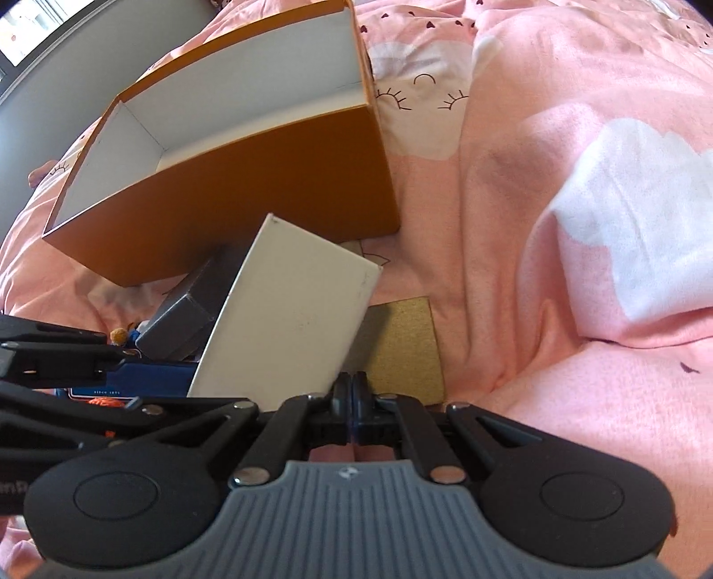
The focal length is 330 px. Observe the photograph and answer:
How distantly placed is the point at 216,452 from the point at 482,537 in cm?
5.5

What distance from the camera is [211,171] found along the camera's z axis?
0.536 feet

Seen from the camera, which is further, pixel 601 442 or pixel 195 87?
pixel 195 87

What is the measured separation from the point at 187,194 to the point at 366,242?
13.3 centimetres

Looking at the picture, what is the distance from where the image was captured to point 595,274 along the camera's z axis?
13.0 centimetres

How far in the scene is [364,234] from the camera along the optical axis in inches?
9.53

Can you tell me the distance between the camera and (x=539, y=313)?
167mm

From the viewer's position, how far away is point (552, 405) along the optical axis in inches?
4.70

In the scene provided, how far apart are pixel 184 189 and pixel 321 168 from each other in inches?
3.25

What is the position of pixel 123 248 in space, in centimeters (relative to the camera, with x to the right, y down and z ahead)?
(-18.0, -4.0, 21.8)

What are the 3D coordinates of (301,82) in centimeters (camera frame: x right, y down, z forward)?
(-5.5, -24.4, 31.5)

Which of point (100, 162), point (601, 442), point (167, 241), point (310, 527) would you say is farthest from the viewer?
point (100, 162)

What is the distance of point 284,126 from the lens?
0.143 m

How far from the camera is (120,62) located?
3.211ft

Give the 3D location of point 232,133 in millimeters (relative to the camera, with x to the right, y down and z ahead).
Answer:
(-143, -201, 349)

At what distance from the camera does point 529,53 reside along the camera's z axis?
0.184 metres

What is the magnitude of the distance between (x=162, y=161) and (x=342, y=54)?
266 millimetres

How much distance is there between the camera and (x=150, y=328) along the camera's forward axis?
0.201m

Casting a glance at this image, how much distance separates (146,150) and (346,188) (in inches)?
12.95

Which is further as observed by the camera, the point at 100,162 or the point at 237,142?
the point at 100,162

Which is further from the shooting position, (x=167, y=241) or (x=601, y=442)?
(x=167, y=241)

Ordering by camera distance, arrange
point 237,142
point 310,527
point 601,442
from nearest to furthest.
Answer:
point 310,527 → point 601,442 → point 237,142

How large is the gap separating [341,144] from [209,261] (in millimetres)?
125
